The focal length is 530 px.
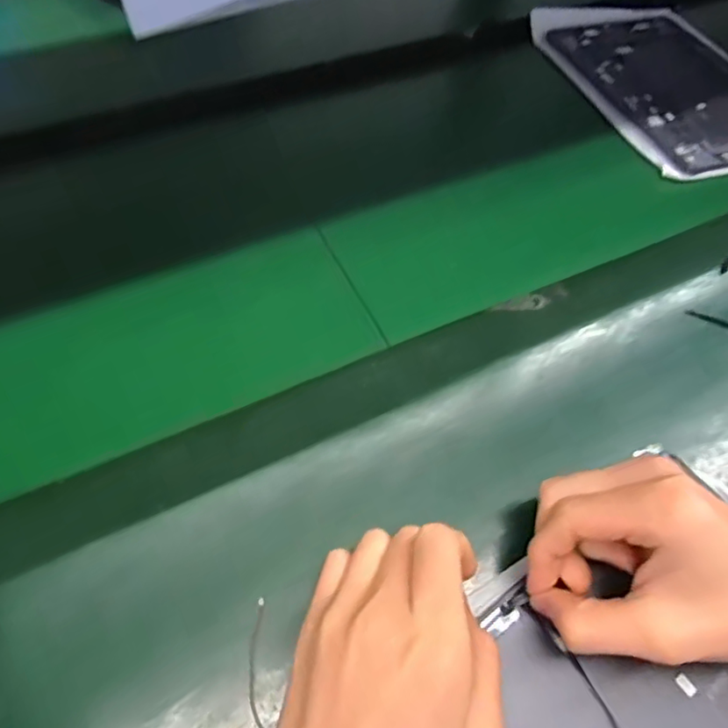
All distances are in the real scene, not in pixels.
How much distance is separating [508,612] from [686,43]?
2.088 ft

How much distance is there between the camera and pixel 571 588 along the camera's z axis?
0.886ft

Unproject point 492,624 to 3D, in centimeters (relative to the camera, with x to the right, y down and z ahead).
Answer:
(6.4, 12.8, 27.5)

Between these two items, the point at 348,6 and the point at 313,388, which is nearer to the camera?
the point at 313,388

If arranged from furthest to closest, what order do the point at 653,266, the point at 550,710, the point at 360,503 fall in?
1. the point at 653,266
2. the point at 360,503
3. the point at 550,710

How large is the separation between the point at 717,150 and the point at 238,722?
573mm

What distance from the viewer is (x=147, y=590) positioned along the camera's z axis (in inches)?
11.12

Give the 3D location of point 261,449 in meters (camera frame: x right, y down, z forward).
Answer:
(-0.059, 0.047, 0.309)

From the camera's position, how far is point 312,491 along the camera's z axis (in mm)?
309

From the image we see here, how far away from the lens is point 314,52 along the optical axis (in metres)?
0.896

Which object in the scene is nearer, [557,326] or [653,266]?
[557,326]

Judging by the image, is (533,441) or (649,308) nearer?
(533,441)

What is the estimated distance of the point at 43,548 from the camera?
0.924 ft

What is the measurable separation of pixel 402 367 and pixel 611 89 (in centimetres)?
40.7

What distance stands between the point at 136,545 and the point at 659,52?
683 mm

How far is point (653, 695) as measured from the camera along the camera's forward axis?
0.267 metres

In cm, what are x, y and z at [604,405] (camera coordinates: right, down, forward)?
(15.2, 2.4, 34.0)

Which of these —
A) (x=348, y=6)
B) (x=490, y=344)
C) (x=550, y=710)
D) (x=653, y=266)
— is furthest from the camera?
(x=348, y=6)

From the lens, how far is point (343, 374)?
0.332 meters

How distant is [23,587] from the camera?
275 millimetres

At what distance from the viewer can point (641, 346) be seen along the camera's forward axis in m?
0.363

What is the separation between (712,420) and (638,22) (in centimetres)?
52.4

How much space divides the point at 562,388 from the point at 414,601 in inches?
7.13
